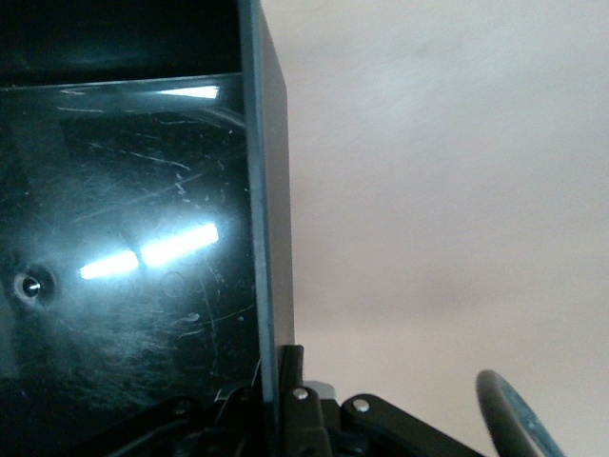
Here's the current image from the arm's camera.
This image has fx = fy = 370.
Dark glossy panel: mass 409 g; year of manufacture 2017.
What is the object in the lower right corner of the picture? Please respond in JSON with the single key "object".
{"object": "dark, curved, rounded item resembling a loop or a thick cable"}
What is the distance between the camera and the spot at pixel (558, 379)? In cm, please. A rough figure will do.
40 centimeters
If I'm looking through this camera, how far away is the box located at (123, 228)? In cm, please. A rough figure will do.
23 centimeters
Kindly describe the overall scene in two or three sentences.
A shiny, dark, box-like structure with many scratches fills the left side, and bright elongated reflections of light appear on its surface. The right side is mostly a plain, pale, pinkish-beige surface. Black mechanical parts with visible screws extend along the bottom, and a dark curved item rises near the lower right corner.
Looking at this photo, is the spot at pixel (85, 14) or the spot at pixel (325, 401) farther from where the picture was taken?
The spot at pixel (85, 14)
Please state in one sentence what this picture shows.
The picture shows a close view of a scratched, glossy dark panel with a raised edge beside a plain pale surface, with black mechanical parts along the bottom.
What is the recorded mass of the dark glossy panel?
409 g
